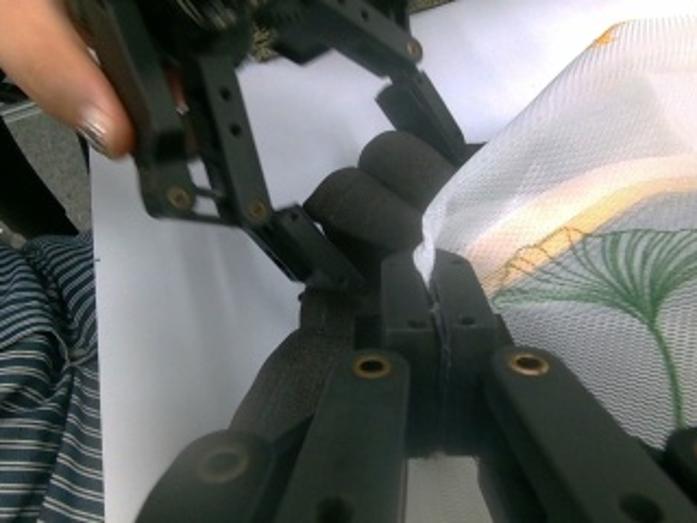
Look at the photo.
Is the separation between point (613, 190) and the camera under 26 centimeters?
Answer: yes
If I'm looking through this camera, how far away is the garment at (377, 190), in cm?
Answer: 17.5 centimeters
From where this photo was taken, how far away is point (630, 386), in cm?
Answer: 13.6 centimeters
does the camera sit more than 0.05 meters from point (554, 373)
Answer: yes
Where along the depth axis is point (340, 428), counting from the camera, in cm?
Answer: 5.9 centimeters
